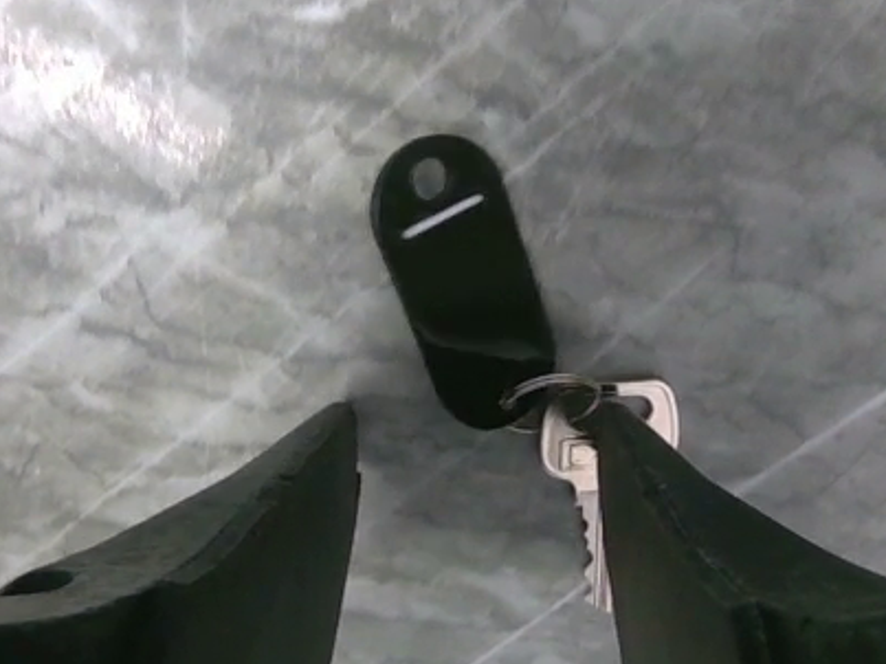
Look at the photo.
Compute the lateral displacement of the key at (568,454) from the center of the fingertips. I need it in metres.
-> 0.017 metres right
